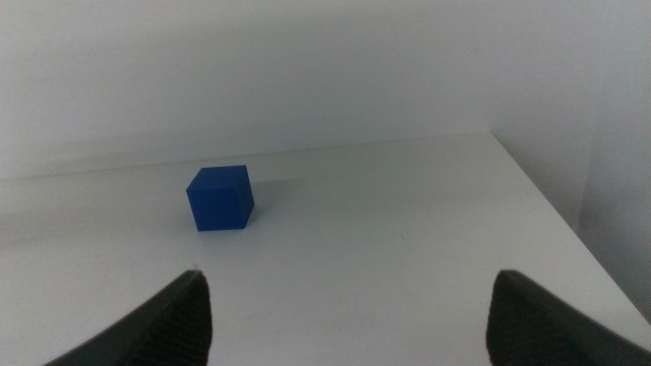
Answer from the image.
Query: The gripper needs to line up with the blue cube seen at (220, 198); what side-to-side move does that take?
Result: Estimate: 11.5 cm left.
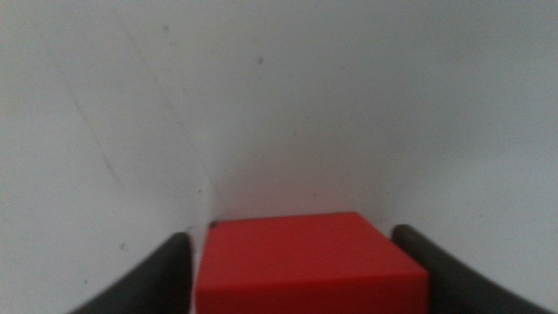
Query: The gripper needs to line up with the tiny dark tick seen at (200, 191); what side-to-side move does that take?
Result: Estimate: 3.0 cm left.
